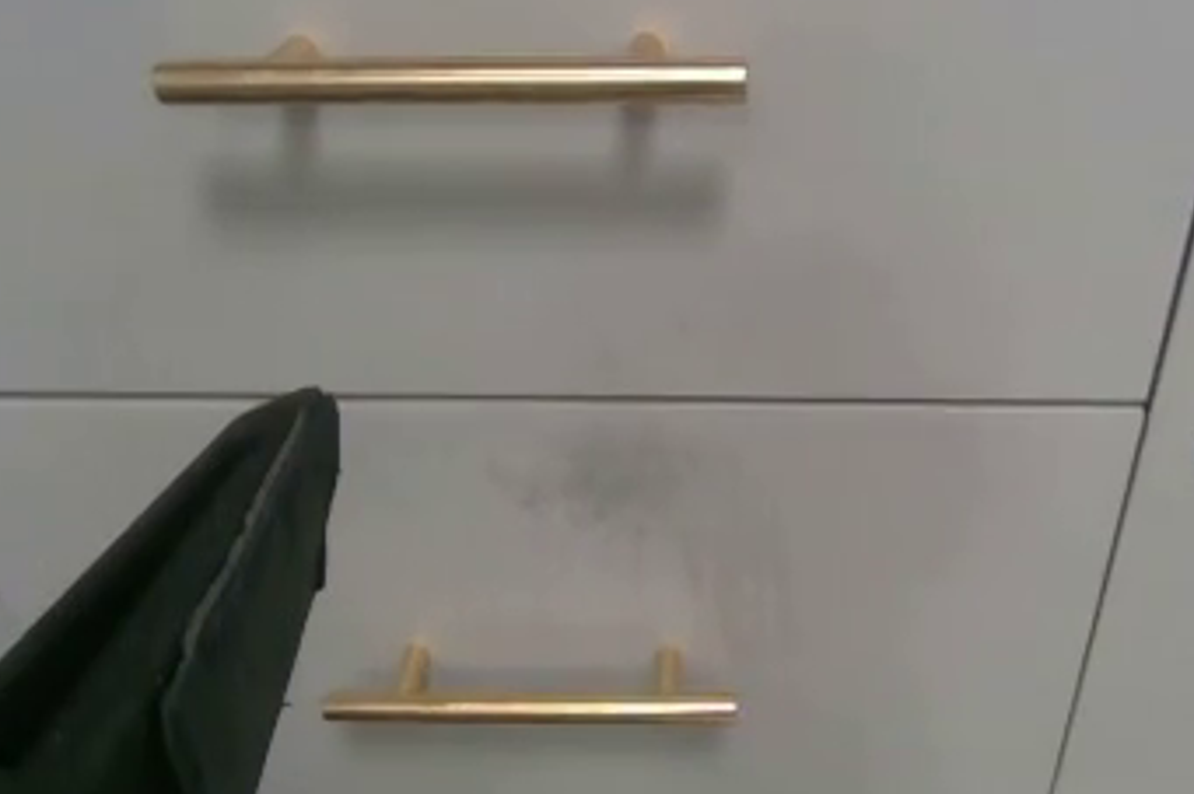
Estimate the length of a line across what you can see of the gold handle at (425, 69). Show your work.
Actual size ≈ 15.3 cm
Opposite edges: (155, 69), (744, 69)
Size in pixels = 744 - 155 = 589 px
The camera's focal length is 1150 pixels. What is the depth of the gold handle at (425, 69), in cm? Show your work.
Depth = focal length * actual size / size in pixels = 1150 * 15.3 / 589 = 29.9 cm
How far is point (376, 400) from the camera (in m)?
0.387
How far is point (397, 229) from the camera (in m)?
0.348
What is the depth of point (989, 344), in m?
0.375
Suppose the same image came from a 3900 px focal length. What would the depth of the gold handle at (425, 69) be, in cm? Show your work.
Depth = focal length * actual size / size in pixels = 3900 * 15.3 / 589 = 101.3 cm
